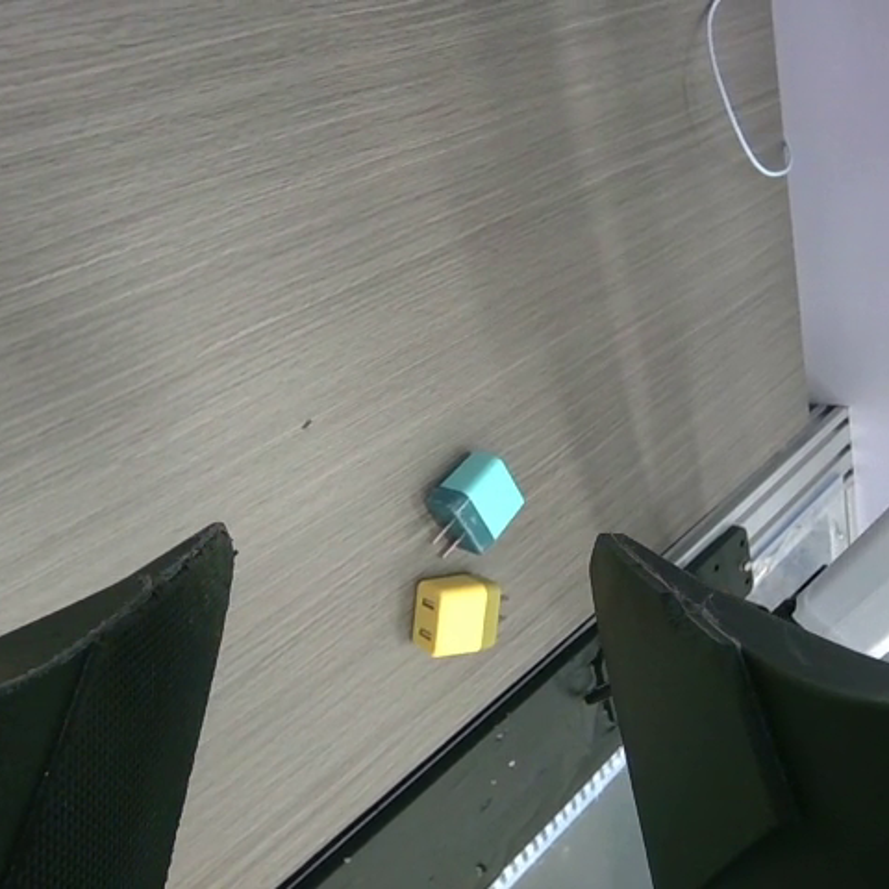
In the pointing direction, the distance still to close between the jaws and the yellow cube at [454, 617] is 10.7cm.
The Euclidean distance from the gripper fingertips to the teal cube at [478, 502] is 26.0cm.
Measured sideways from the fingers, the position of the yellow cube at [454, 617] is 1.6cm to the right.
